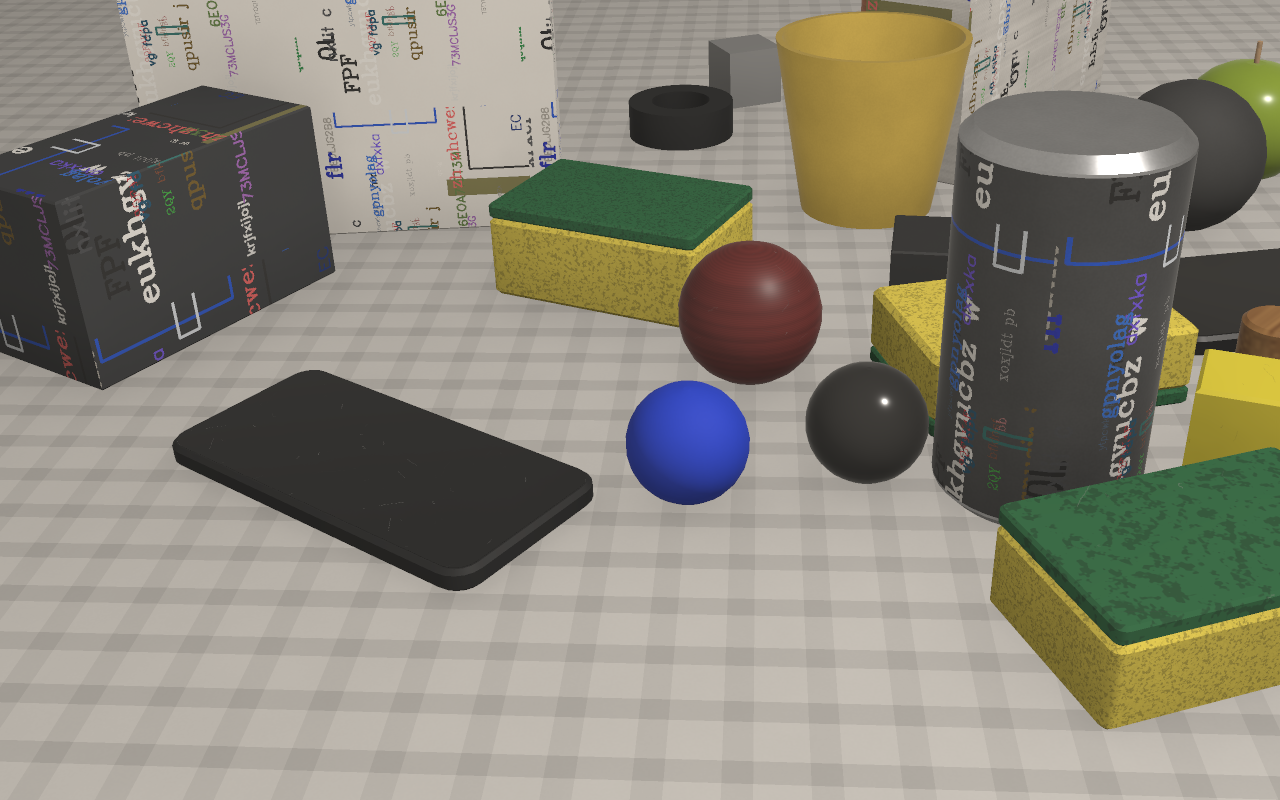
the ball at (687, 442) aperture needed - 38 millimetres
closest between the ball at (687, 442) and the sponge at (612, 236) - the ball
